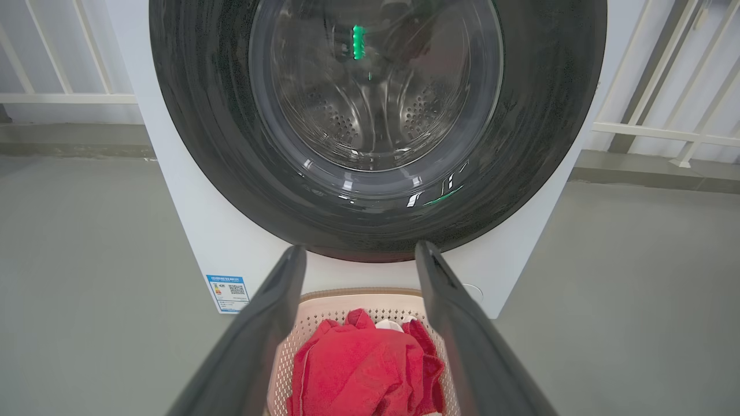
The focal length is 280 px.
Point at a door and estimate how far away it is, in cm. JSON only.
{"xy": [549, 115], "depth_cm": 30.3}
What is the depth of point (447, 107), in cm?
34.1
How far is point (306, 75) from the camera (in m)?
0.33
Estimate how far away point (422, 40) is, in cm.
30.0
